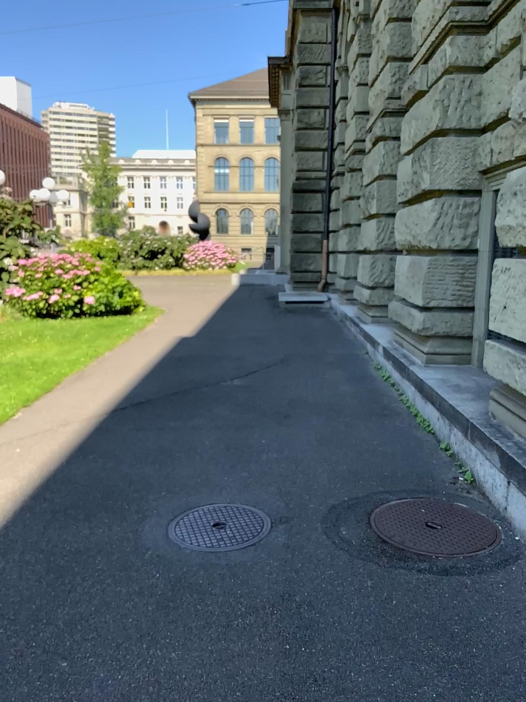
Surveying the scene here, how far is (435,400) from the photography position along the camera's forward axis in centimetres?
447

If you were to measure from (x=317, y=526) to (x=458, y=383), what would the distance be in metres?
1.95

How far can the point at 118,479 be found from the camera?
12.4ft

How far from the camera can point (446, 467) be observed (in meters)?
3.90

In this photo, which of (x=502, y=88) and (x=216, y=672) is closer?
(x=216, y=672)

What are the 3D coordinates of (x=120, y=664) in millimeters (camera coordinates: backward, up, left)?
(-2162, -1117, 507)

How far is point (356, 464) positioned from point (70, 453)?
77.6 inches

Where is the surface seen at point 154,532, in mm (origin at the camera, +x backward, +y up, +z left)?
(-3099, -929, 556)

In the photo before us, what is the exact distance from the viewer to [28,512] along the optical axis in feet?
10.9

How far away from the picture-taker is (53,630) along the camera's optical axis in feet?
7.66

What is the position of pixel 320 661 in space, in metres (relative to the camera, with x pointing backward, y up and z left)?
(-2.15, -1.10, -0.20)

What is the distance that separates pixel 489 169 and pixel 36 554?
4161mm

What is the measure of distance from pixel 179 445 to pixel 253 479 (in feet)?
2.61

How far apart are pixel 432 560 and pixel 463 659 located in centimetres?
65

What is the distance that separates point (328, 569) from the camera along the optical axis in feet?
8.95

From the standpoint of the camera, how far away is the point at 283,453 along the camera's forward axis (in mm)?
4168

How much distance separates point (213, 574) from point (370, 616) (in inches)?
28.5

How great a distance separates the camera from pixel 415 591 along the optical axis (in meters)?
2.55

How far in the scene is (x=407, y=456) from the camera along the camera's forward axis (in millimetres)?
4098
